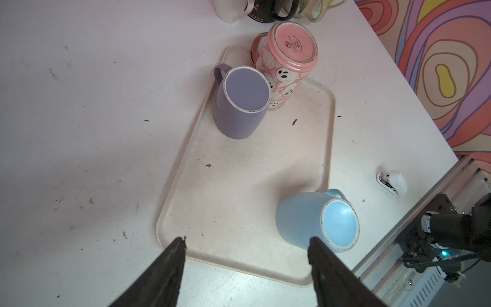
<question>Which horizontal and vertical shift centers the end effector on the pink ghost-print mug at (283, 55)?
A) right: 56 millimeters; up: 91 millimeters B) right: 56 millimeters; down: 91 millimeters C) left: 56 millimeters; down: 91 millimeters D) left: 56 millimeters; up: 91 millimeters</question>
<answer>A</answer>
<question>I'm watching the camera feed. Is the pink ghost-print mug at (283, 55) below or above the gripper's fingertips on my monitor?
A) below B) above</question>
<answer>B</answer>
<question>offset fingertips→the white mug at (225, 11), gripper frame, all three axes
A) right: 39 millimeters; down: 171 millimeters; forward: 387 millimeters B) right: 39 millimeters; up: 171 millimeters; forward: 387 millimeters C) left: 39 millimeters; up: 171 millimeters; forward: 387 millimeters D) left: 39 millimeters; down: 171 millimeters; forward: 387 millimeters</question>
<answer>C</answer>
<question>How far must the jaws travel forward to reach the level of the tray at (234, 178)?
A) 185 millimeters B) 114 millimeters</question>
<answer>A</answer>
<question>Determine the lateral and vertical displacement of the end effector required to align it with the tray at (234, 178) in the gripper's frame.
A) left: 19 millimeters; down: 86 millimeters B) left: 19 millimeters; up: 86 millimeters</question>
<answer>A</answer>
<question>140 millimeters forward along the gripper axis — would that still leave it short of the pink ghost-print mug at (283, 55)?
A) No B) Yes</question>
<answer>B</answer>
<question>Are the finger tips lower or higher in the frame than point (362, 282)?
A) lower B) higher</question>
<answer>B</answer>
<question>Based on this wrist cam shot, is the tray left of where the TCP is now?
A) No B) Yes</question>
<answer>B</answer>
